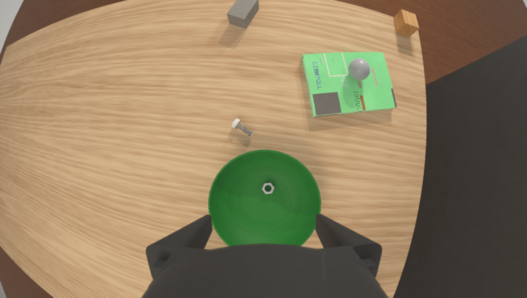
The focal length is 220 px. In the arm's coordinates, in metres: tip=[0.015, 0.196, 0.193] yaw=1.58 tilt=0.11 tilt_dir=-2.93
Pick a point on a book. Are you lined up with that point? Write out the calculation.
Book: pixel (343, 89)
Spot straight below the gripper: (266, 181)
Error right in the image ≈ 0.149 m
Error up in the image ≈ 0.174 m
Image right, in the arm's axes = (cos(yaw), sin(yaw)) = (cos(1.58), sin(1.58)) = (-0.009, 1.000)
Image up, in the arm's axes = (-sin(yaw), cos(yaw)) = (-1.000, -0.009)
Move = error right * image right + error up * image up = 0.149 * (-0.009, 1.000) + 0.174 * (-1.000, -0.009) = (-0.175, 0.147) m
New position = tip + move = (0.015, 0.196) + (-0.175, 0.147) = (-0.160, 0.343) m
Distance to move = sqrt((-0.175)^2 + 0.147^2) = 0.229 m
Lined up (within 0.02 m)? 0.229 >= 0.02, so no
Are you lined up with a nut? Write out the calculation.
Nut: pixel (270, 191)
Spot straight below the gripper: (266, 181)
Error right in the image ≈ 0.006 m
Error up in the image ≈ -0.016 m
Image right, in the arm's axes = (cos(yaw), sin(yaw)) = (cos(1.58), sin(1.58)) = (-0.009, 1.000)
Image up, in the arm's axes = (-sin(yaw), cos(yaw)) = (-1.000, -0.009)
Move = error right * image right + error up * image up = 0.006 * (-0.009, 1.000) + (-0.016) * (-1.000, -0.009) = (0.016, 0.006) m
New position = tip + move = (0.015, 0.196) + (0.016, 0.006) = (0.031, 0.202) m
Distance to move = sqrt(0.016^2 + 0.006^2) = 0.017 m
Lined up (within 0.02 m)? 0.017 < 0.02, so yes
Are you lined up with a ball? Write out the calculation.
Ball: pixel (359, 69)
Spot straight below the gripper: (266, 181)
Error right in the image ≈ 0.169 m
Error up in the image ≈ 0.200 m
Image right, in the arm's axes = (cos(yaw), sin(yaw)) = (cos(1.58), sin(1.58)) = (-0.009, 1.000)
Image up, in the arm's axes = (-sin(yaw), cos(yaw)) = (-1.000, -0.009)
Move = error right * image right + error up * image up = 0.169 * (-0.009, 1.000) + 0.200 * (-1.000, -0.009) = (-0.202, 0.167) m
New position = tip + move = (0.015, 0.196) + (-0.202, 0.167) = (-0.187, 0.363) m
Distance to move = sqrt((-0.202)^2 + 0.167^2) = 0.262 m
Lined up (within 0.02 m)? 0.262 >= 0.02, so no
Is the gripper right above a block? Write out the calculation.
Block: pixel (243, 12)
Spot straight below the gripper: (266, 181)
Error right in the image ≈ -0.044 m
Error up in the image ≈ 0.333 m
Image right, in the arm's axes = (cos(yaw), sin(yaw)) = (cos(1.58), sin(1.58)) = (-0.009, 1.000)
Image up, in the arm's axes = (-sin(yaw), cos(yaw)) = (-1.000, -0.009)
Move = error right * image right + error up * image up = -0.044 * (-0.009, 1.000) + 0.333 * (-1.000, -0.009) = (-0.333, -0.047) m
New position = tip + move = (0.015, 0.196) + (-0.333, -0.047) = (-0.318, 0.149) m
Distance to move = sqrt((-0.333)^2 + (-0.047)^2) = 0.336 m
Lined up (within 0.02 m)? 0.336 >= 0.02, so no
